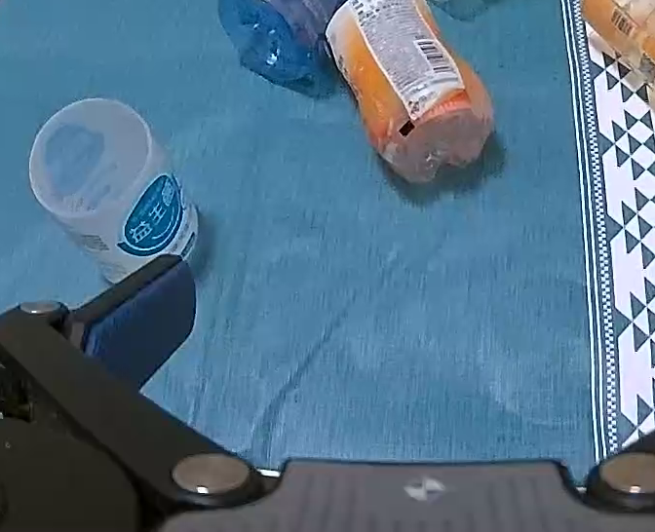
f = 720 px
The distance between the lens and pixel (51, 514) is 2.2 inches.
The Euclidean distance from pixel (493, 343) to pixel (485, 432) measures 1.6 inches.
The distance from the camera to pixel (302, 41) comes out to 13.7 inches.
